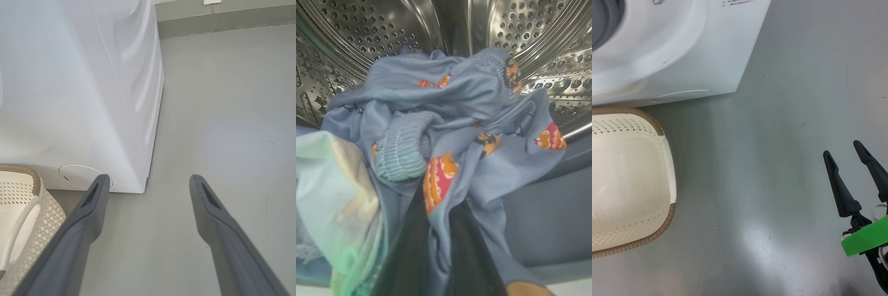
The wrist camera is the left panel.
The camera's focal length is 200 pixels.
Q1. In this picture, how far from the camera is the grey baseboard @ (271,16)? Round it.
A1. about 71 cm

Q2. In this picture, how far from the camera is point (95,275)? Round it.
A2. about 34 cm

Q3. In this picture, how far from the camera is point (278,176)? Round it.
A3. about 39 cm

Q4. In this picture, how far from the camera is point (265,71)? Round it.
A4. about 60 cm

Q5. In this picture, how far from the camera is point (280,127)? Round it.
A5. about 46 cm

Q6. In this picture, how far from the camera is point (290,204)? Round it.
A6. about 35 cm

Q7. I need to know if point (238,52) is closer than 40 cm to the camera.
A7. no

